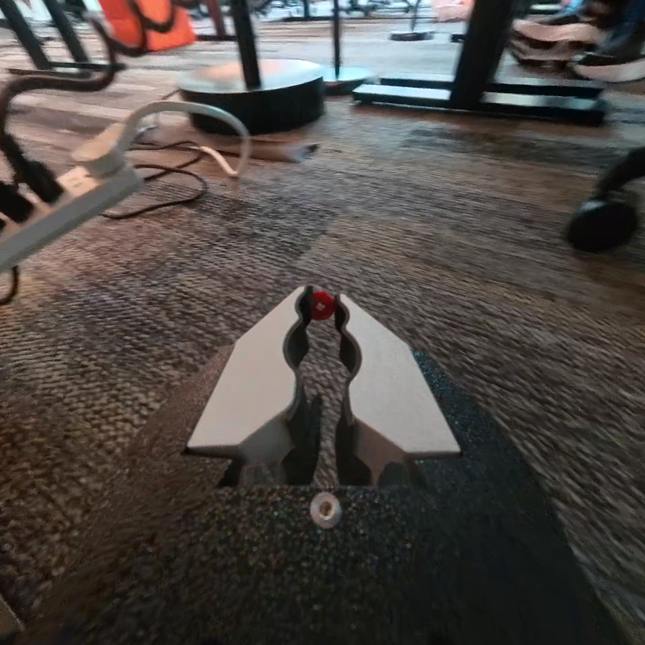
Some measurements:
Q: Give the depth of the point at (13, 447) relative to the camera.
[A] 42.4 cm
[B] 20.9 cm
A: [B]
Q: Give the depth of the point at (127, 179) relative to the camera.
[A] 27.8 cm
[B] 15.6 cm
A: [A]
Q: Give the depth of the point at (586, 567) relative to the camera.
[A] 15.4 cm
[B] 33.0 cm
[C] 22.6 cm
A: [A]
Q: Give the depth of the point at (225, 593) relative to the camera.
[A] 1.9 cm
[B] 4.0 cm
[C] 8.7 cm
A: [B]
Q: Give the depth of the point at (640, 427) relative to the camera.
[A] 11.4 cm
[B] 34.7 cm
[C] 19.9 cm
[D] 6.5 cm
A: [C]
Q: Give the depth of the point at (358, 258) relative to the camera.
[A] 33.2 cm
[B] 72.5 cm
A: [A]
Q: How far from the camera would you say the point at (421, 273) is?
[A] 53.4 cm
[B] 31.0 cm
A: [B]
